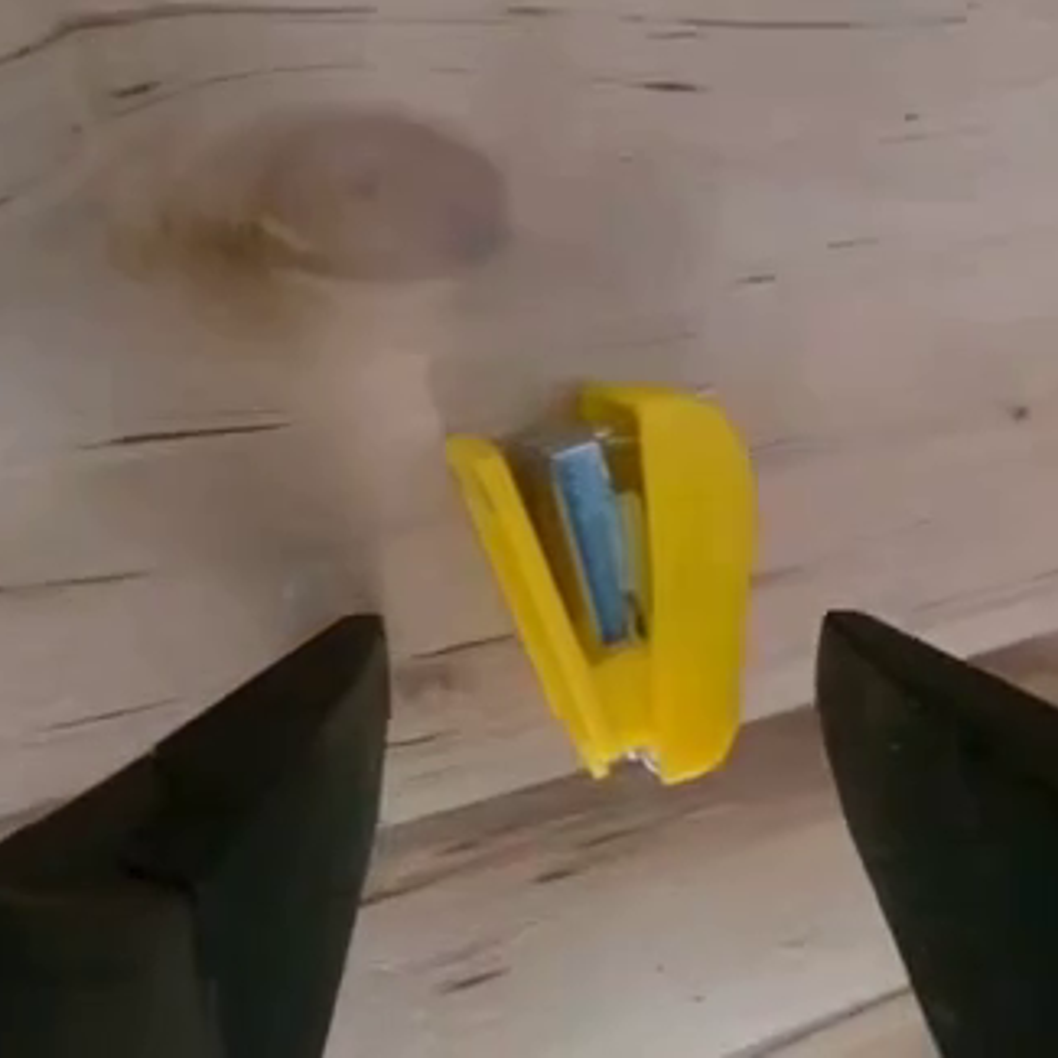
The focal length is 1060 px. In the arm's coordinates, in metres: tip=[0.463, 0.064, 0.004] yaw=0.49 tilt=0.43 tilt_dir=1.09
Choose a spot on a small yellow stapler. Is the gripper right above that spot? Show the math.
Small yellow stapler: at (613, 577)
Where the gripper would land: (618, 650)
Offset right in the image: about -0.002 m
Offset up in the image: about 0.008 m
Image right, in the arm's axes = (cos(yaw), sin(yaw)) = (cos(0.49), sin(0.49)) = (0.882, 0.471)
Image up, in the arm's axes = (-sin(yaw), cos(yaw)) = (-0.471, 0.882)
Move = offset right * image right + offset up * image up = -0.002 * (0.882, 0.471) + 0.008 * (-0.471, 0.882) = (-0.006, 0.006) m
Goal = tip + move = (0.463, 0.064) + (-0.006, 0.006) = (0.457, 0.070) m
Distance to move = sqrt((-0.006)^2 + 0.006^2) = 0.008 m
Lined up (within 0.02 m)? 0.008 < 0.02, so yes
